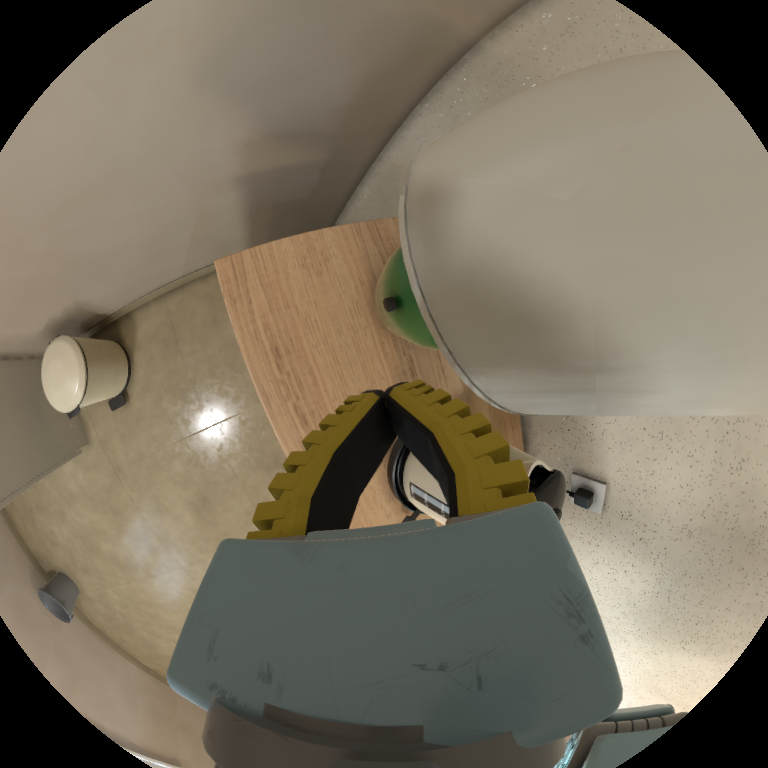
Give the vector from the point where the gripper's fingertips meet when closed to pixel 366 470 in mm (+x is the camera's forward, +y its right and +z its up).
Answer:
(-26, -11, -23)

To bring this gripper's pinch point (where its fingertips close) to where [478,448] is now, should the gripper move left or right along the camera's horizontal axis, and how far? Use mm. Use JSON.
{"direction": "right", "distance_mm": 24}

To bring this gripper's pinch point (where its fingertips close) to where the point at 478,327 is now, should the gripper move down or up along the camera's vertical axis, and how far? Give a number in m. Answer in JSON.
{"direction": "up", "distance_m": 0.043}

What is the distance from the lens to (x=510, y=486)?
0.061 metres

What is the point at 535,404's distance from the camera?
149 mm

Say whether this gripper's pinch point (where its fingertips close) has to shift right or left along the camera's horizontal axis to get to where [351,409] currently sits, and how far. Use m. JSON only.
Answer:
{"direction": "left", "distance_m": 0.018}

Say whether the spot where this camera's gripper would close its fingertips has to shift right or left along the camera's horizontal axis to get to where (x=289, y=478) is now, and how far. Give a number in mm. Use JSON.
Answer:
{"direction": "left", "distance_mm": 37}

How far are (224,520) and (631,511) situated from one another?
4.748ft

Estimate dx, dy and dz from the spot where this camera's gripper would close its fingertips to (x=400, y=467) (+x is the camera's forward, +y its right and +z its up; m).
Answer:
(0.248, 0.021, -0.109)

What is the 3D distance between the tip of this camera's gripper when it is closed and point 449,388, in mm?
315

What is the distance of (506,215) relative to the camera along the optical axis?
0.086 m

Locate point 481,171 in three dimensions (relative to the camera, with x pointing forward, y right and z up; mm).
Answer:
(88, 43, 94)

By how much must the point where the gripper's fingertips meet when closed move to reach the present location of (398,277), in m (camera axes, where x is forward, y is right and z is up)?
(0.129, 0.011, 0.127)

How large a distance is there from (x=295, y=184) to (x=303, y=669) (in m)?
0.849

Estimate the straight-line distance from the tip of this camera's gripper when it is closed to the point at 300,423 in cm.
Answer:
23.7

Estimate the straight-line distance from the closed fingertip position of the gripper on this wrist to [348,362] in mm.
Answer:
234

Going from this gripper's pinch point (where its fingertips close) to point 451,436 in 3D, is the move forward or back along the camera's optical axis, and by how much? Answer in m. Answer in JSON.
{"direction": "back", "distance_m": 0.054}

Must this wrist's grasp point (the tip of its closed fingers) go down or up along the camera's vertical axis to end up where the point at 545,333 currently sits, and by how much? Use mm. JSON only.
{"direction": "up", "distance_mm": 36}

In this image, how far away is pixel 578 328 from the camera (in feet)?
0.283

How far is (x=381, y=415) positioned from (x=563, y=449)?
1.644ft
